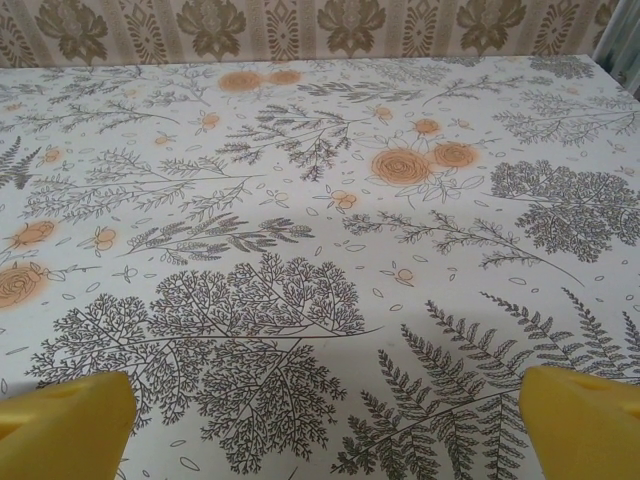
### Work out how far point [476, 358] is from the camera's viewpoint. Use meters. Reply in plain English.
Roughly 0.177 meters from the viewpoint.

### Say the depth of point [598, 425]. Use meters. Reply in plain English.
Somewhere near 0.069 meters.

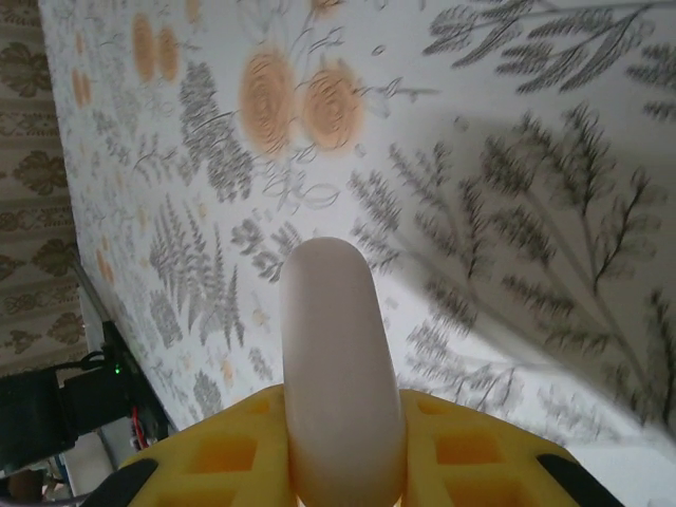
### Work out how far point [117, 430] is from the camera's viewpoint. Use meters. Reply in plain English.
Roughly 0.662 meters from the viewpoint.

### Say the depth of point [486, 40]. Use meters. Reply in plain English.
Somewhere near 0.096 meters.

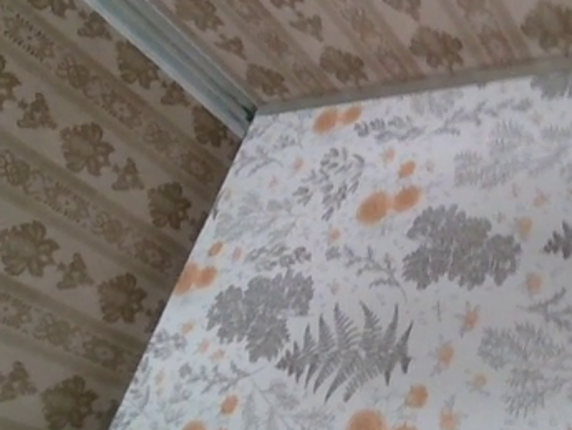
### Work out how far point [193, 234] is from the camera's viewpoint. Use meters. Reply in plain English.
Roughly 0.959 meters from the viewpoint.

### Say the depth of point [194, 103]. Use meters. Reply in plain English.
Somewhere near 0.964 meters.

